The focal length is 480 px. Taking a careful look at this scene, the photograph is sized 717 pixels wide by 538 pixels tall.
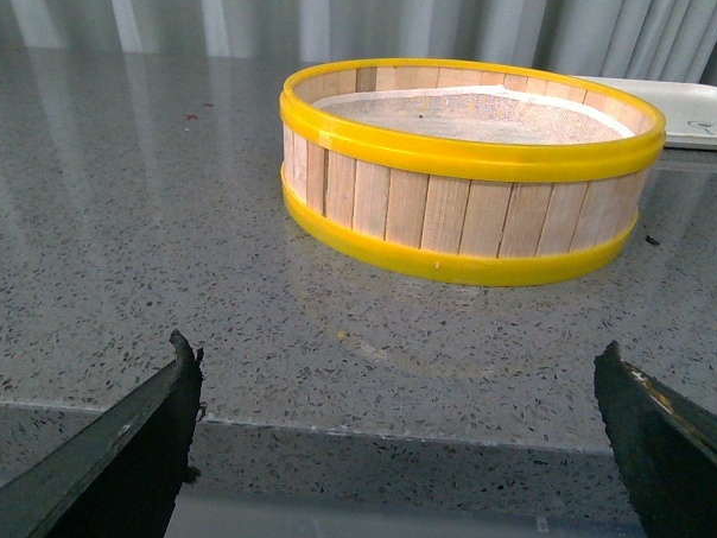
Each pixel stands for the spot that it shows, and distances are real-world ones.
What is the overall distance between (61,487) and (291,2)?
0.78m

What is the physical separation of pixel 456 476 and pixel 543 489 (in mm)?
30

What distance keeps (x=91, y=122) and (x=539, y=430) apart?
0.44 m

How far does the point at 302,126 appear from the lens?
0.23 meters

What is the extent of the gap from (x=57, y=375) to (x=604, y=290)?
0.24 metres

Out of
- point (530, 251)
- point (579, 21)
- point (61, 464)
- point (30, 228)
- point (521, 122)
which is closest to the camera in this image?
point (61, 464)

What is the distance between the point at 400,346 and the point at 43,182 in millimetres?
269

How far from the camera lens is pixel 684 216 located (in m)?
0.31

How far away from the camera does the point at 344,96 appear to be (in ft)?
1.17

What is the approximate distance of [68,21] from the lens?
0.75m

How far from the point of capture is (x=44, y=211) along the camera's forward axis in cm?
27.1

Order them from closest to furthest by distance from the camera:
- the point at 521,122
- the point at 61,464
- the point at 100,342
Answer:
the point at 61,464
the point at 100,342
the point at 521,122

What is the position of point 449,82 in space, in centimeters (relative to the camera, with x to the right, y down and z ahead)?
(7.3, -15.0, 38.1)

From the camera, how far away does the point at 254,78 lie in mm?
639

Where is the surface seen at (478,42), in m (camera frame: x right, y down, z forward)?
(0.187, -0.351, 0.734)

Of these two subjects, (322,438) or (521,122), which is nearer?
(322,438)

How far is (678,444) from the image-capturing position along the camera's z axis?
78 millimetres

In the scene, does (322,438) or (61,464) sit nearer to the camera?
(61,464)

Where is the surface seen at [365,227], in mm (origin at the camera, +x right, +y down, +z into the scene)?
(3, -20, 231)

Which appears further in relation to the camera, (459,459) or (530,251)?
(530,251)

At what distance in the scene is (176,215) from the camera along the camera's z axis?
0.28 metres

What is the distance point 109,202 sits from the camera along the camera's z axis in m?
0.29

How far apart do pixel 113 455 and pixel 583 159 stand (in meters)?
0.20
